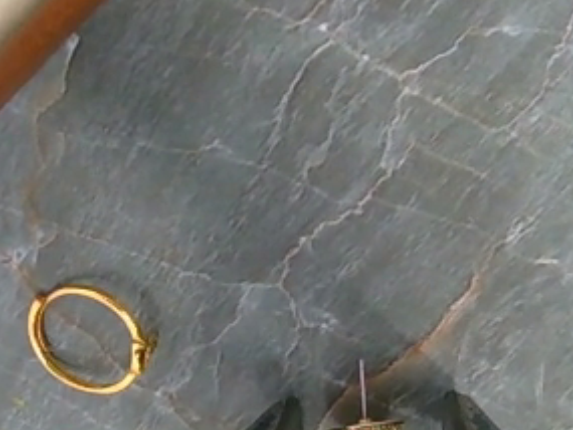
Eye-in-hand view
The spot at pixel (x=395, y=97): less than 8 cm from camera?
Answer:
no
